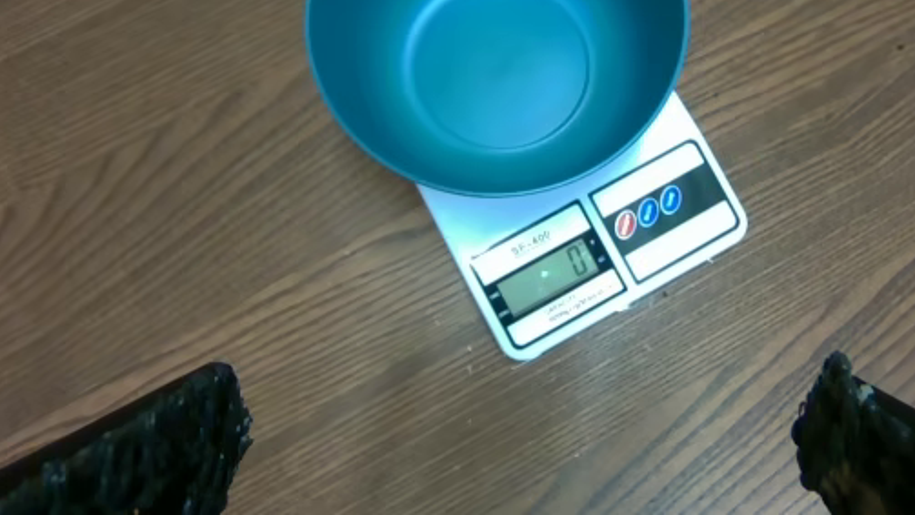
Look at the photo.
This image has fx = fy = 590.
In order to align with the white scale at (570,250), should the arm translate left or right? right
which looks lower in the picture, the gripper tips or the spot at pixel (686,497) the spot at pixel (686,497)
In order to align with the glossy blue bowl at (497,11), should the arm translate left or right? left
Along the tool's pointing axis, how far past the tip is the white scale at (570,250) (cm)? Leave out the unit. 20.1
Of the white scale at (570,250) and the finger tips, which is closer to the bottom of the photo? the finger tips
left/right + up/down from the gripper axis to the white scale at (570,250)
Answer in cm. 2.0 to the right; 9.7 down
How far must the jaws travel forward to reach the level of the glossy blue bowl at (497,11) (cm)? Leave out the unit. 26.8
